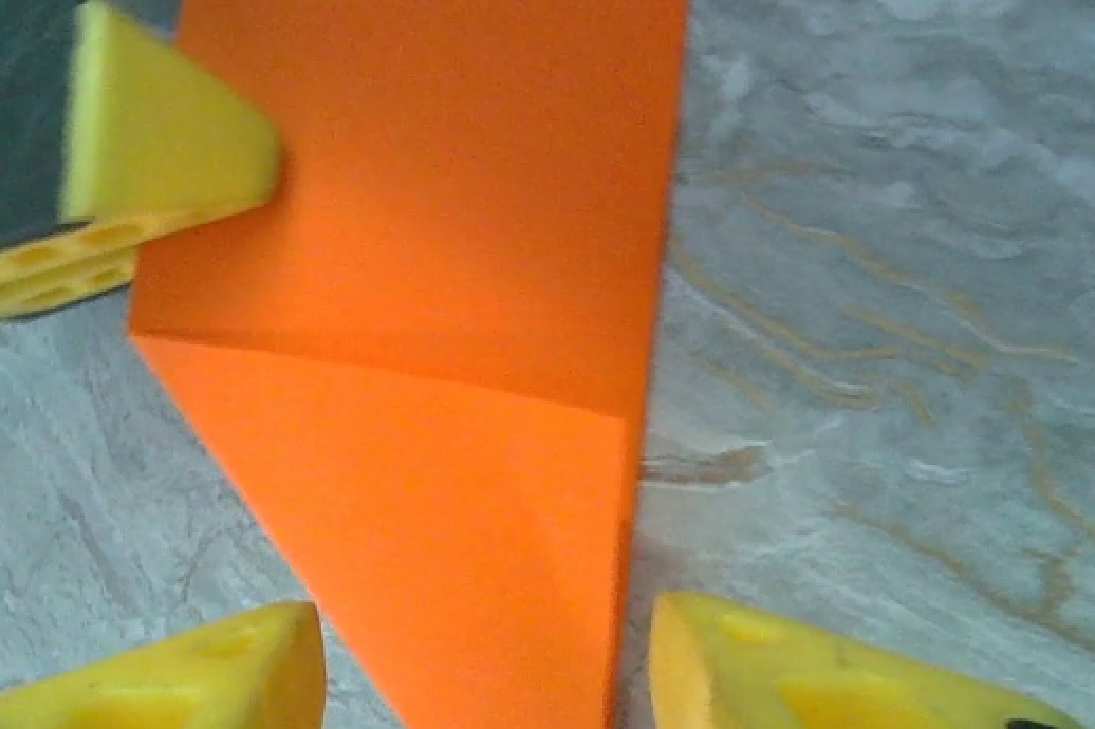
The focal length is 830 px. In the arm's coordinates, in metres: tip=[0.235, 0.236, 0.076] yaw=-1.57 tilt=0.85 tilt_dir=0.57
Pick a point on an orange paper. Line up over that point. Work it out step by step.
Orange paper: pixel (402, 347)
Going straight down, the gripper lands at: (633, 604)
Error right in the picture ≈ -0.039 m
Error up in the picture ≈ 0.045 m
Picture right, in the arm's axes = (cos(yaw), sin(yaw)) = (cos(-1.57), sin(-1.57)) = (0.001, -1.000)
Picture up, in the arm's axes = (-sin(yaw), cos(yaw)) = (1.000, 0.001)
Move = error right × picture right + error up × picture up = -0.039 × (0.001, -1.000) + 0.045 × (1.000, 0.001) = (0.045, 0.039) m
Goal = tip + move = (0.235, 0.236) + (0.045, 0.039) = (0.280, 0.275) m
Length of the move = √(0.045² + 0.039²) = 0.060 m
Lined up already (within 0.02 m)? 0.060 ≥ 0.02, so no
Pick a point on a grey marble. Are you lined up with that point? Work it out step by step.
Grey marble: pixel (901, 436)
Going straight down, the gripper lands at: (633, 604)
Error right in the picture ≈ 0.039 m
Error up in the picture ≈ 0.025 m
Picture right, in the arm's axes = (cos(yaw), sin(yaw)) = (cos(-1.57), sin(-1.57)) = (0.001, -1.000)
Picture up, in the arm's axes = (-sin(yaw), cos(yaw)) = (1.000, 0.001)
Move = error right × picture right + error up × picture up = 0.039 × (0.001, -1.000) + 0.025 × (1.000, 0.001) = (0.025, -0.039) m
Goal = tip + move = (0.235, 0.236) + (0.025, -0.039) = (0.260, 0.197) m
Length of the move = √(0.025² + (-0.039)²) = 0.046 m
Lined up (within 0.02 m)? 0.046 ≥ 0.02, so no
